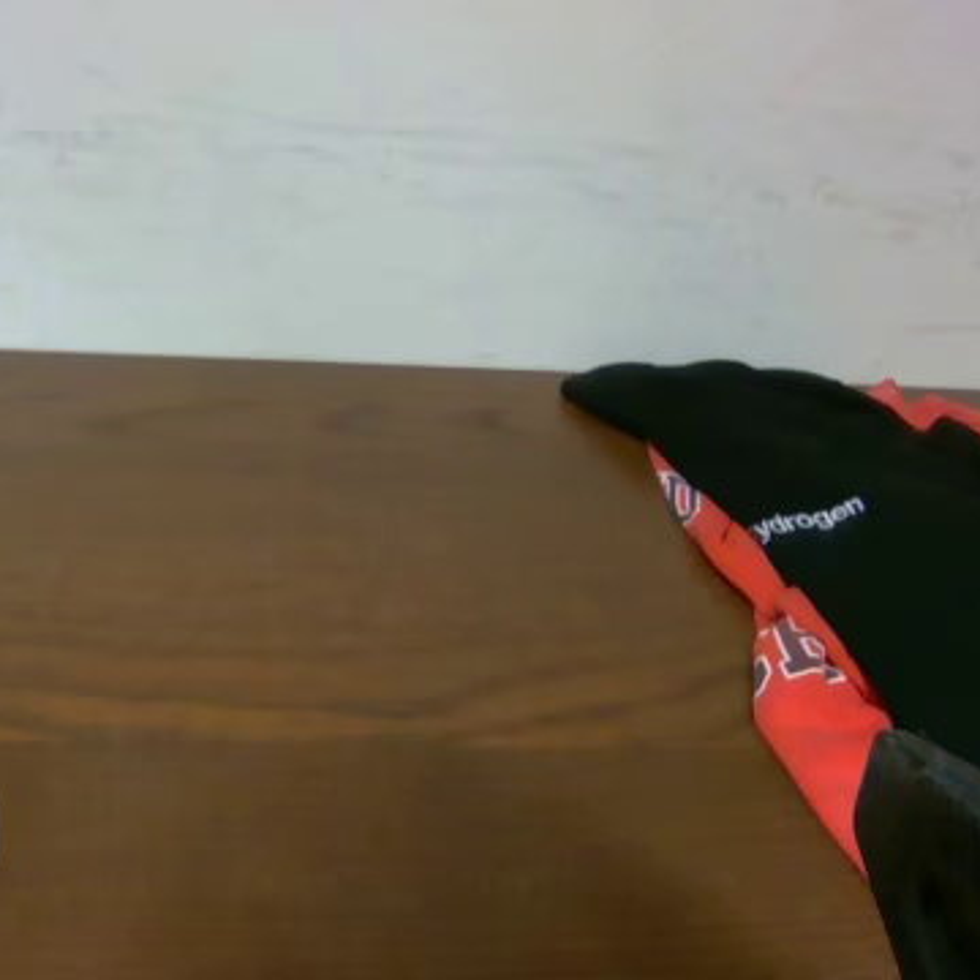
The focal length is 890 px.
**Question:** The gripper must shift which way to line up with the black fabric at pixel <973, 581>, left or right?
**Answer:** Right

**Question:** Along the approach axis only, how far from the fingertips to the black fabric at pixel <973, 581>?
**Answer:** 254mm

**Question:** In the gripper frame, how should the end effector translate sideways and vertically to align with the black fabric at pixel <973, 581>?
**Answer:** Right 236mm and down 121mm

